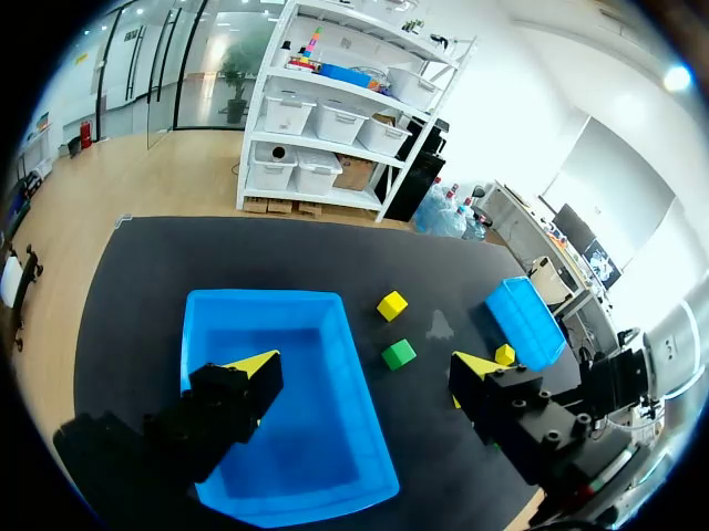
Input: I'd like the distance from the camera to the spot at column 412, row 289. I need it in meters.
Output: 0.429
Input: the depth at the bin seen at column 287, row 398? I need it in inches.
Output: 8.8
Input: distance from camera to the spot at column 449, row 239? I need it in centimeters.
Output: 63.8
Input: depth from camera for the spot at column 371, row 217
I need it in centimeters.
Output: 191.6
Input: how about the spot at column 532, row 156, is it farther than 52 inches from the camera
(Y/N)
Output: Y
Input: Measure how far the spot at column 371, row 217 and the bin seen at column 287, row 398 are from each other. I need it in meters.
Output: 1.796
